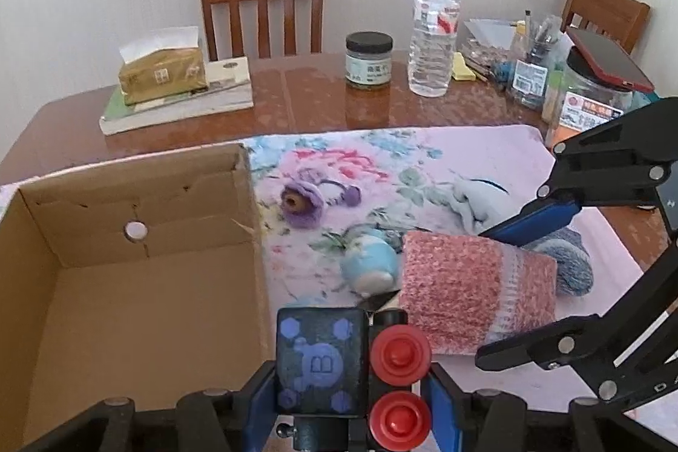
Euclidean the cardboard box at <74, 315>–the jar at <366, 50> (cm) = 52
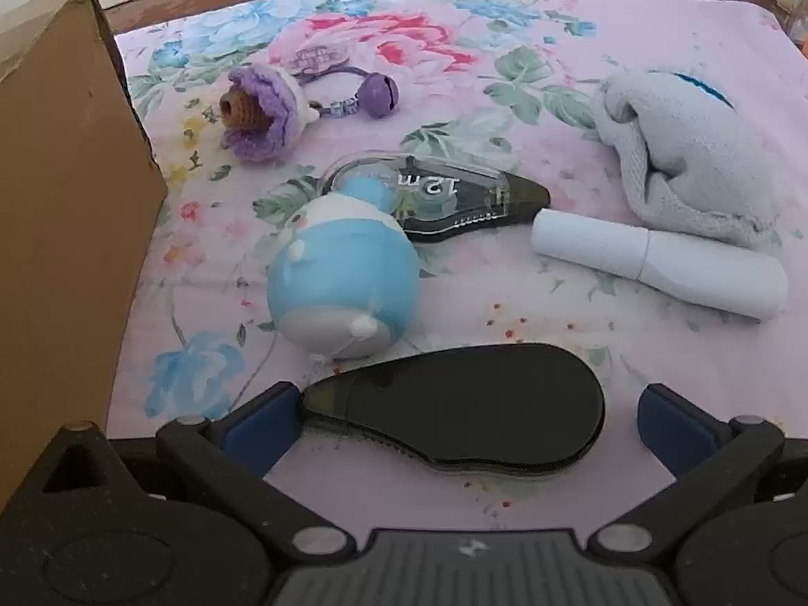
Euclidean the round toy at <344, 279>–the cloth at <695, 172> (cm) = 12
